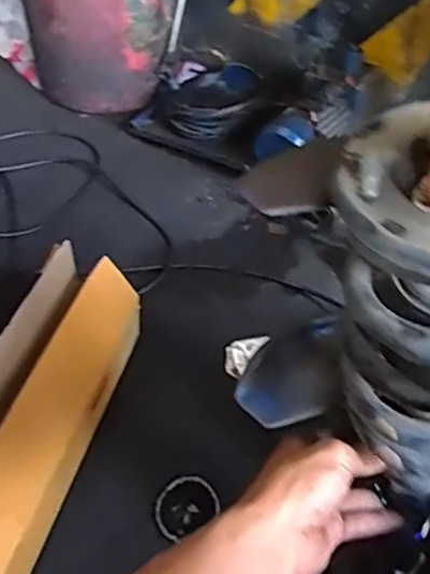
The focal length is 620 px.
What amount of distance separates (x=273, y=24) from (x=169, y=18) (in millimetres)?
262

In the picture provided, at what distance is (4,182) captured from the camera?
129.5cm

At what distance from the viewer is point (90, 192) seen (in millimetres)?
1315

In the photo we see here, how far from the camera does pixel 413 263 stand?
28.0cm

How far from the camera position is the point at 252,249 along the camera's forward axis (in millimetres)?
1268

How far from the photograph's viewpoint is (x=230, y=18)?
64.55 inches

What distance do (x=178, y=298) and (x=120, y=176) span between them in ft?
1.347

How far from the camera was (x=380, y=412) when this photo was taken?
40.1 cm

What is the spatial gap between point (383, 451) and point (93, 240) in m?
0.946

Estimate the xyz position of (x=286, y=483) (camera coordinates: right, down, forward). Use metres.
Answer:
(0.047, 0.123, 0.421)

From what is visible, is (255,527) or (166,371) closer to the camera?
(255,527)

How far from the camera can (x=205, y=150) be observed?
144.2cm

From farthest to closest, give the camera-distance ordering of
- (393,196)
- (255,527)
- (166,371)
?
1. (166,371)
2. (255,527)
3. (393,196)

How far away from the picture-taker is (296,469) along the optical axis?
0.428 meters

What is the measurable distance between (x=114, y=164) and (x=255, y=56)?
1.410 ft

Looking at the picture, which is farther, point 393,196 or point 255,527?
point 255,527

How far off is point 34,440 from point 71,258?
0.294m

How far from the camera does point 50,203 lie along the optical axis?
129.5cm

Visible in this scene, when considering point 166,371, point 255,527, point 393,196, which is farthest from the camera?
point 166,371

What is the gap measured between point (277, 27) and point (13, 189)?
74.8 centimetres

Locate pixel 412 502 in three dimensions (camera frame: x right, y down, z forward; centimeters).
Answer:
(14.8, 15.7, 48.3)

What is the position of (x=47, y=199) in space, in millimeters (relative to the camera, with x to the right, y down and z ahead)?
(-344, -187, 1296)
